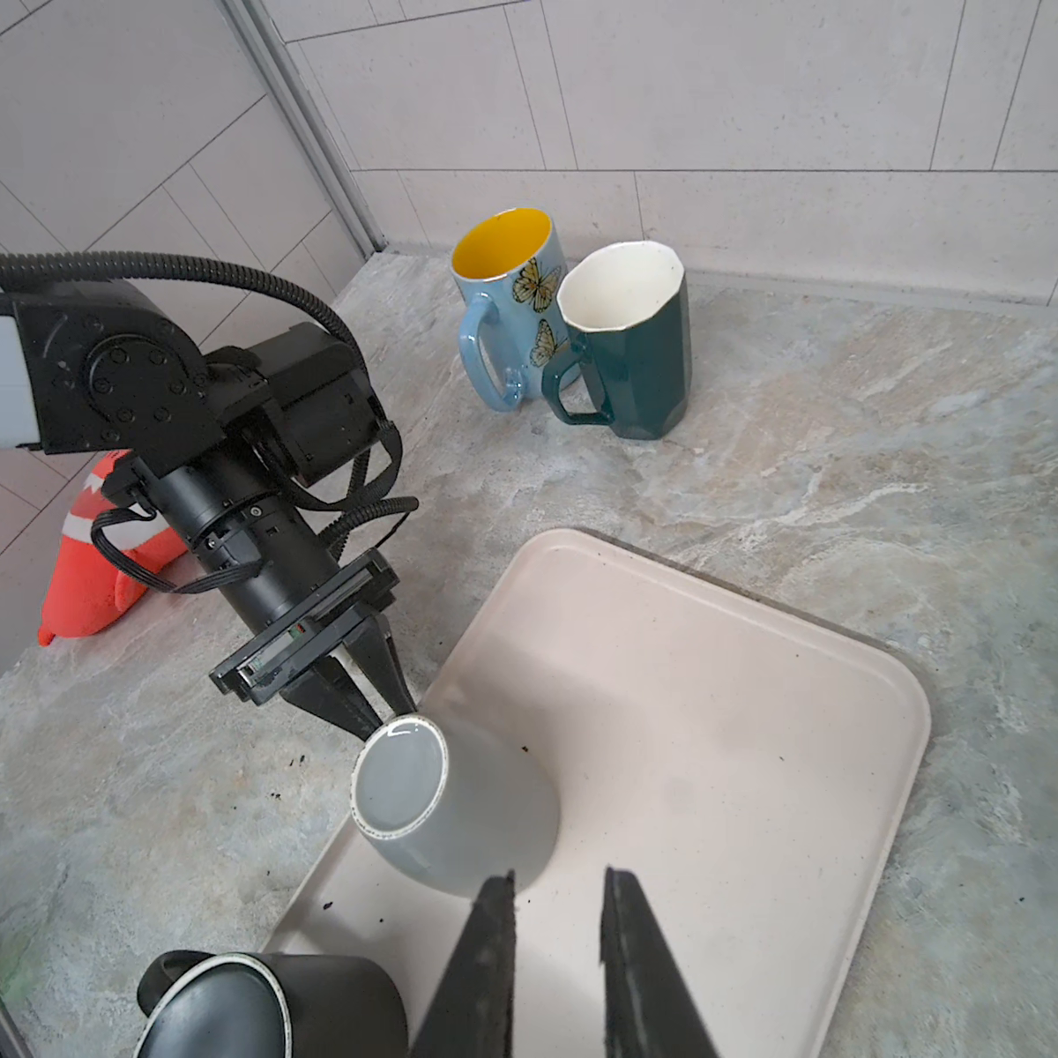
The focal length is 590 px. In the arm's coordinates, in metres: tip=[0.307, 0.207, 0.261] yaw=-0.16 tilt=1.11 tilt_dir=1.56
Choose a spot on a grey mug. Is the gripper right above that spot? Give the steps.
Grey mug: pixel (465, 816)
Going straight down, the gripper lands at: (699, 984)
Error right in the picture ~ -0.095 m
Error up in the picture ~ 0.062 m
Picture right, in the arm's axes = (cos(yaw), sin(yaw)) = (cos(-0.16), sin(-0.16)) = (0.987, -0.159)
Picture up, in the arm's axes = (-sin(yaw), cos(yaw)) = (0.159, 0.987)
Move = error right * picture right + error up * picture up = -0.095 * (0.987, -0.159) + 0.062 * (0.159, 0.987) = (-0.084, 0.076) m
New position = tip + move = (0.307, 0.207) + (-0.084, 0.076) = (0.223, 0.283) m
Length of the move = sqrt((-0.084)**2 + 0.076**2) = 0.113 m
Lined up (within 0.02 m)? 0.113 >= 0.02, so no
